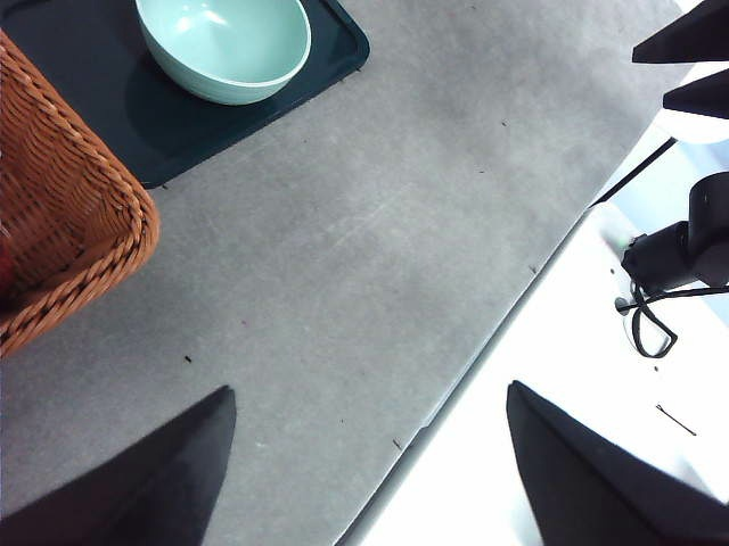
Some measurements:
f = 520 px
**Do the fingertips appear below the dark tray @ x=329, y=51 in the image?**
Yes.

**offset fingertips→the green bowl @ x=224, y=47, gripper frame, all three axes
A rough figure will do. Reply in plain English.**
It's 12 centimetres to the left, 10 centimetres up and 35 centimetres forward.

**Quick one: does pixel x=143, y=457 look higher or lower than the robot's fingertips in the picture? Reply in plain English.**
Pixel x=143, y=457 is lower in the picture.

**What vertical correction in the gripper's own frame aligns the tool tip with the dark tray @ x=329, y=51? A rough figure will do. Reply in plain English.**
The gripper's vertical error to the dark tray @ x=329, y=51, expressed in its own frame, is 10 centimetres up.

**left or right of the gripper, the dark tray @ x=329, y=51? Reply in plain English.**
I'm going with left.

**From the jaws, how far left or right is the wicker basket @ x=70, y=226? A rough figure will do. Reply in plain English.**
Best guess: 19 centimetres to the left.

